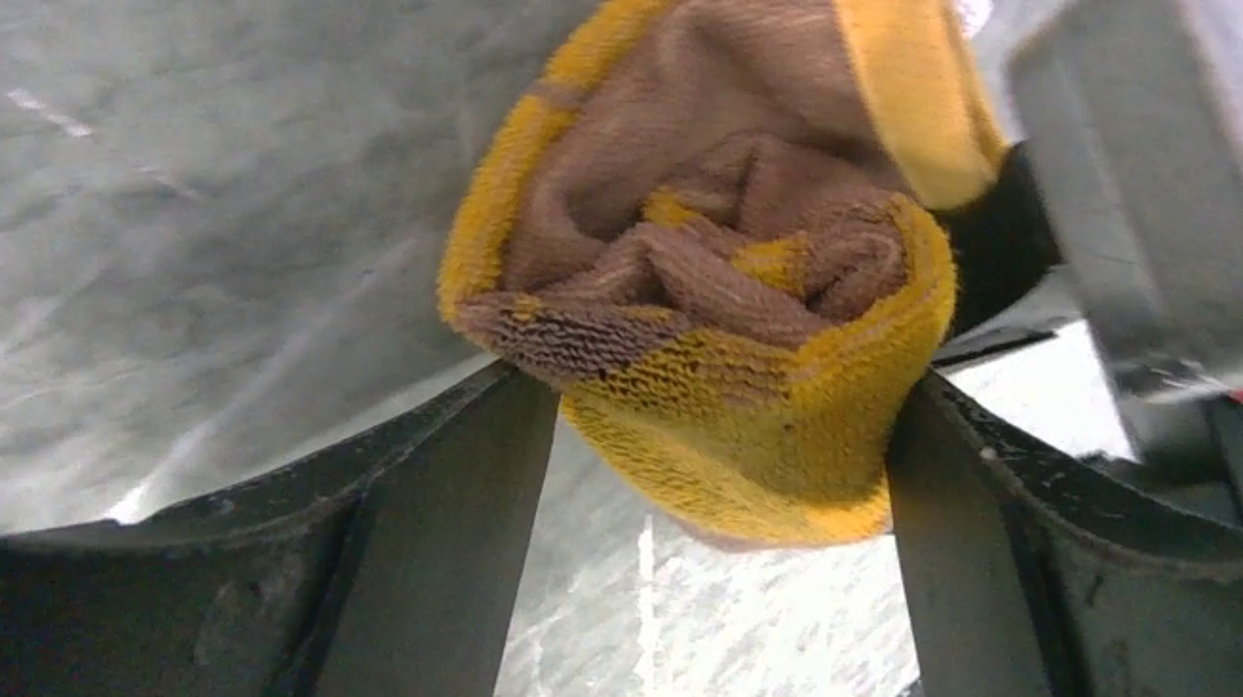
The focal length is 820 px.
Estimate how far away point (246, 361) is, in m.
0.125
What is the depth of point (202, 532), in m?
0.065
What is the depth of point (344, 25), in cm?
11.5
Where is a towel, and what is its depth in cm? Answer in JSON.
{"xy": [696, 266], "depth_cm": 11.8}
